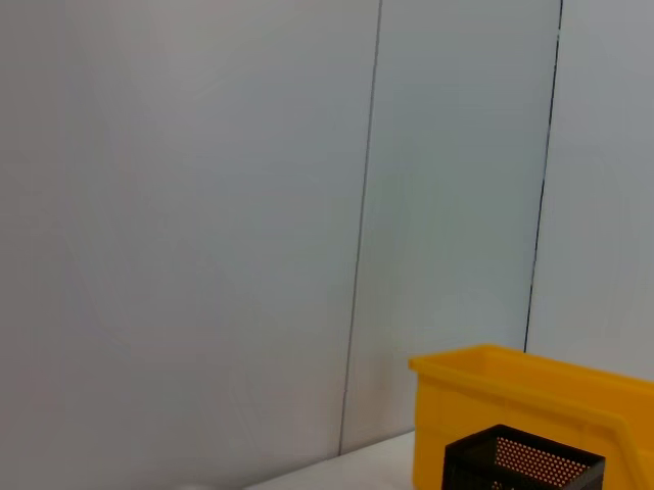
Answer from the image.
Query: Find the distance between the surface at 176,262 and the surface at 510,71. Report lengths in mm.
Result: 557
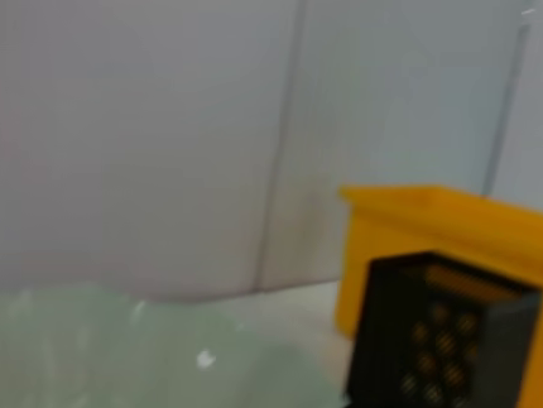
Query: Find the distance between the surface at 277,250 and the surface at 302,255. Report lengths in mm.
Result: 38
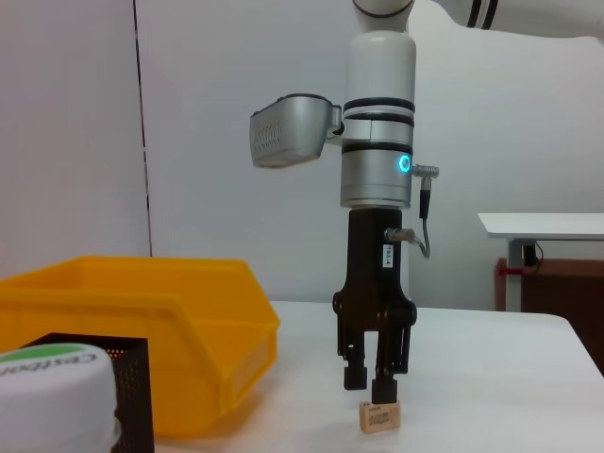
Query: Find the distance between the surface at 401,119 and the surface at 545,109. Report lengths in mm.
Result: 2189
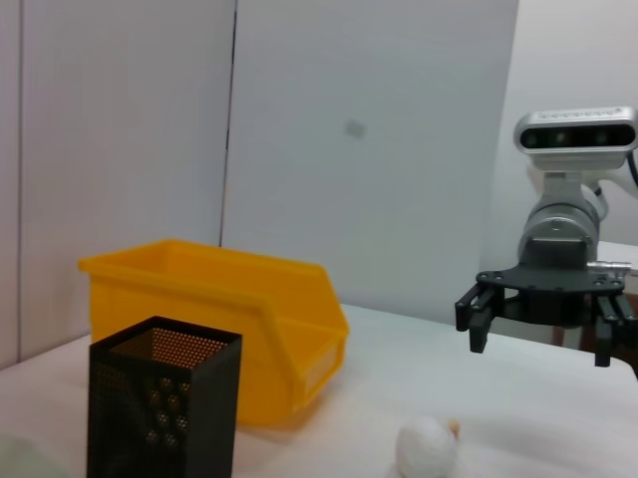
Query: Find the distance between the surface at 437,117 and the surface at 370,167. Report lengths in mm.
Result: 118
